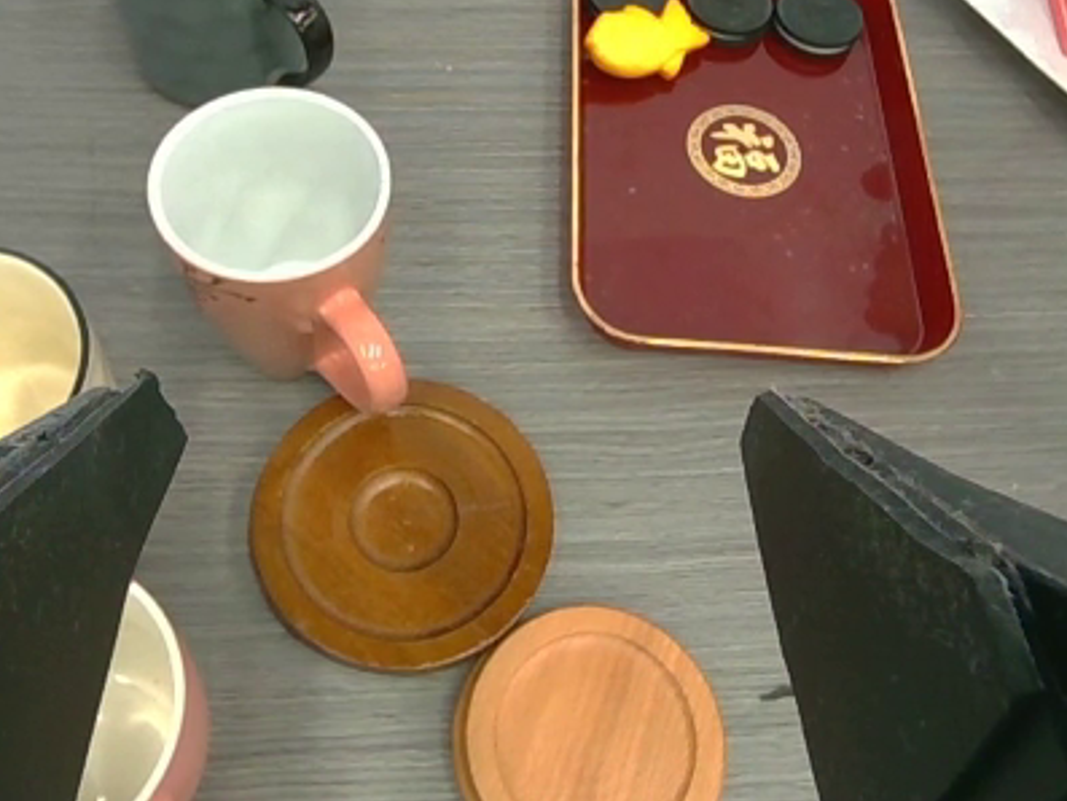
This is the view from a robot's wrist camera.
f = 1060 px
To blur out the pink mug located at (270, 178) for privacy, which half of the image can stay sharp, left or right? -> right
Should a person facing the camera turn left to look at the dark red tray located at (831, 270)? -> yes
